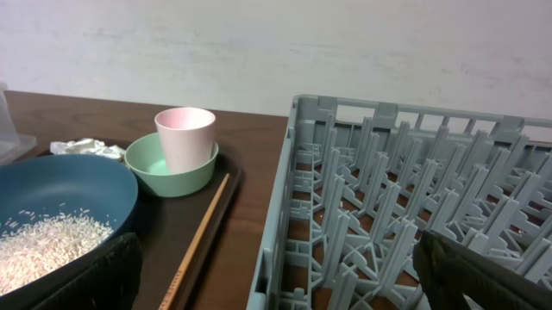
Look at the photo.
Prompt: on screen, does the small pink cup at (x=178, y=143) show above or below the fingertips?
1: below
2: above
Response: 2

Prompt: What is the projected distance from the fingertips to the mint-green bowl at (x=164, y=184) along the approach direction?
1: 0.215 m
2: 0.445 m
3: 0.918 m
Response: 1

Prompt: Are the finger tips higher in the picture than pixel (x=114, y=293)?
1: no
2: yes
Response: 2

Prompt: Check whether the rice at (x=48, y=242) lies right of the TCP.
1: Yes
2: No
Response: 2

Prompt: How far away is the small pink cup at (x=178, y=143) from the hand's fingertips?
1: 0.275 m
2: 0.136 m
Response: 1

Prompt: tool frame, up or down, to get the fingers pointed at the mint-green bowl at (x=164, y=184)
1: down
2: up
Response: 1

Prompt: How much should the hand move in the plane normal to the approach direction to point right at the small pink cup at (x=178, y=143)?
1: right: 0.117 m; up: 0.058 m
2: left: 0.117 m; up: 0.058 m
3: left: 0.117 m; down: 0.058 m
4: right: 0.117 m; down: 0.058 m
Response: 3

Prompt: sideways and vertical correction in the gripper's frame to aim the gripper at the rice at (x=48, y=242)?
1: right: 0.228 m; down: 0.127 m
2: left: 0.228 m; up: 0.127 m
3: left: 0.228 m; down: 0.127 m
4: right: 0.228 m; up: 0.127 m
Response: 3

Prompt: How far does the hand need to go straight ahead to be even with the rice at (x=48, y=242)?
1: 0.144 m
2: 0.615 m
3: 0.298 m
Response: 1

